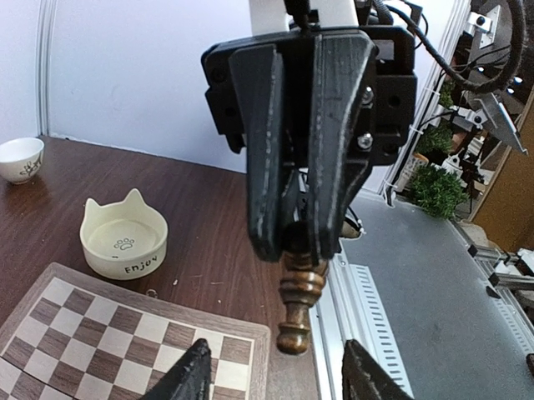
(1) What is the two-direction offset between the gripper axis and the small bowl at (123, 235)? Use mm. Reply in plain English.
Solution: The sideways and vertical offset from the gripper's axis to the small bowl at (123, 235) is 228mm left and 104mm down.
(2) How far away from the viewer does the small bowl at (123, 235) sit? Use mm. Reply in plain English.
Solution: The distance between the camera and the small bowl at (123, 235) comes out to 374mm.
